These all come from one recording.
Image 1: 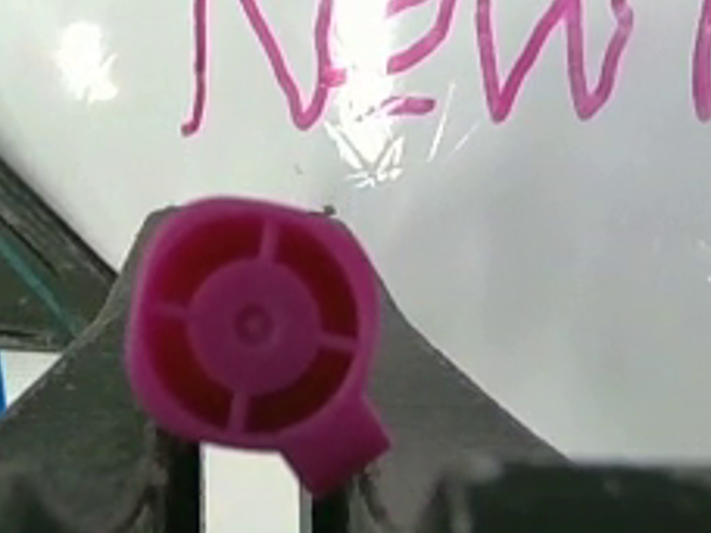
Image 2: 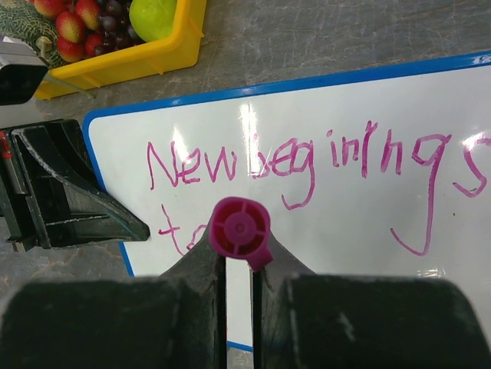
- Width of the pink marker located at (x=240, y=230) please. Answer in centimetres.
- I'd estimate 1.7 cm.
